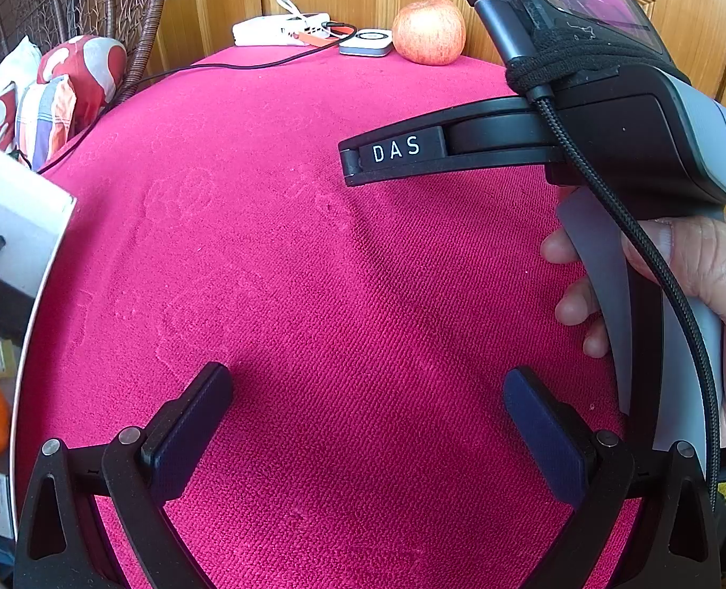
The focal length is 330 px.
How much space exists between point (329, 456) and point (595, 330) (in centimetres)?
10.8

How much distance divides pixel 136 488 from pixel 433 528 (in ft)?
0.285

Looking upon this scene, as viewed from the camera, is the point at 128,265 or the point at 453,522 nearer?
the point at 453,522

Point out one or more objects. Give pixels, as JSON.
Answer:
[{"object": "white box", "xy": [1, 209]}]

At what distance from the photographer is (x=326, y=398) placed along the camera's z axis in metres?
0.111

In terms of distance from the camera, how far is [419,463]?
98 millimetres

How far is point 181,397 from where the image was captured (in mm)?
83

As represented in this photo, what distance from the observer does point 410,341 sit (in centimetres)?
12.2

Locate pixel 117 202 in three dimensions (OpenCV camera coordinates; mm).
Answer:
(-173, -62, 174)

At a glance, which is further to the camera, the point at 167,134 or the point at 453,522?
the point at 167,134

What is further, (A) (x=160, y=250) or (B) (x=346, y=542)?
(A) (x=160, y=250)

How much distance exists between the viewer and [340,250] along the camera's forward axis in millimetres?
147

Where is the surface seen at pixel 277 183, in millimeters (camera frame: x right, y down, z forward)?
(-49, -63, 175)

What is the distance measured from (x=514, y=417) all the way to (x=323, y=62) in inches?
14.92

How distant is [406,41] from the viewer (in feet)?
0.880

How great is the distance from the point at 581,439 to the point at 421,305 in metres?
0.081

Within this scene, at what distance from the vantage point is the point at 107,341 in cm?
11.9

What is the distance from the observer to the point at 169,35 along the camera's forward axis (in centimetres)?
45.2
